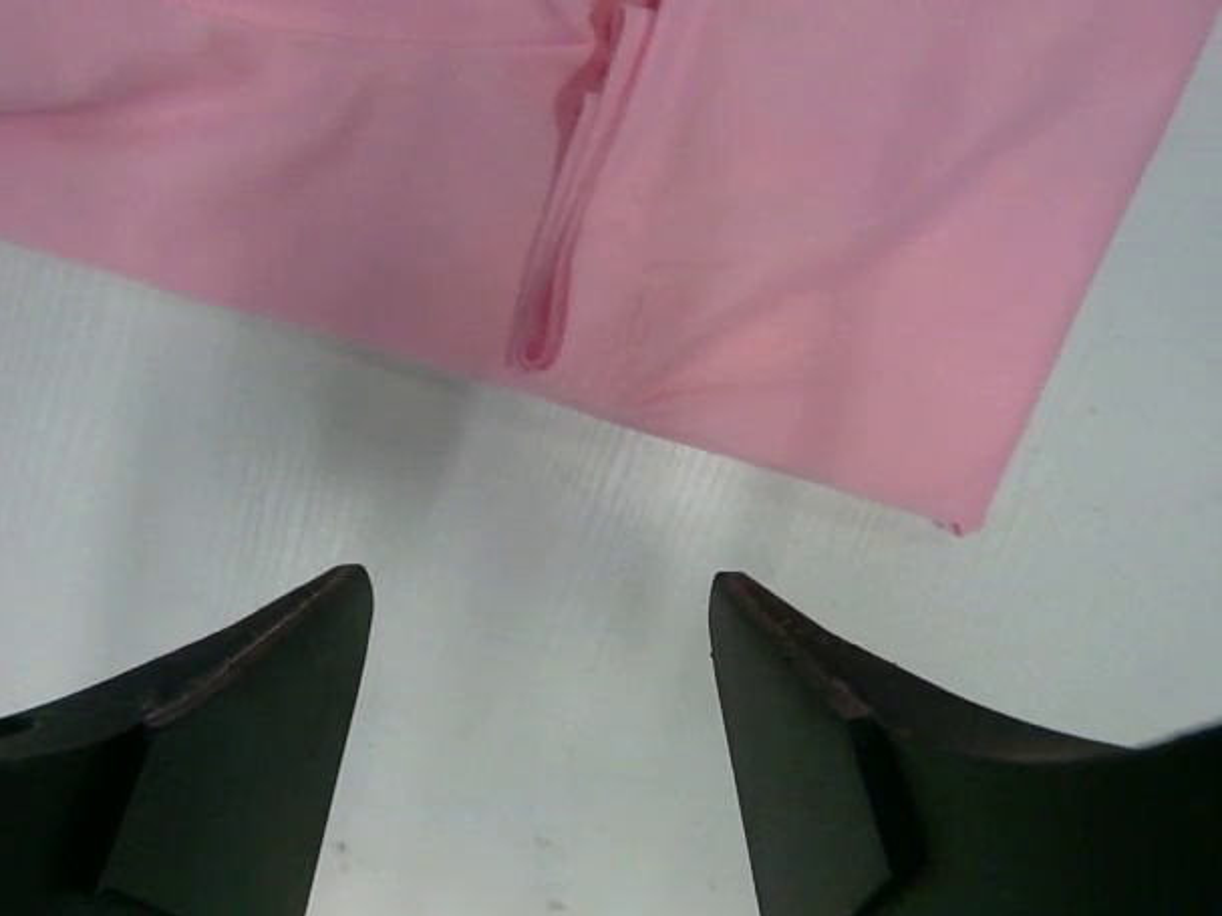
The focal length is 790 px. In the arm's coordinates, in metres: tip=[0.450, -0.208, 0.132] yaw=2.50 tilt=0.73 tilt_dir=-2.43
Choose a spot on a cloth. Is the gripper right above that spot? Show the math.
Cloth: at (786, 236)
Where the gripper would land: (490, 493)
Error right in the image ≈ 0.083 m
Error up in the image ≈ 0.077 m
Image right, in the arm's axes = (cos(yaw), sin(yaw)) = (cos(2.50), sin(2.50)) = (-0.801, 0.598)
Image up, in the arm's axes = (-sin(yaw), cos(yaw)) = (-0.598, -0.801)
Move = error right · image right + error up · image up = 0.083 · (-0.801, 0.598) + 0.077 · (-0.598, -0.801) = (-0.113, -0.012) m
New position = tip + move = (0.450, -0.208) + (-0.113, -0.012) = (0.337, -0.220) m
Distance to move = √((-0.113)² + (-0.012)²) = 0.114 m
Lined up (within 0.02 m)? 0.114 ≥ 0.02, so no
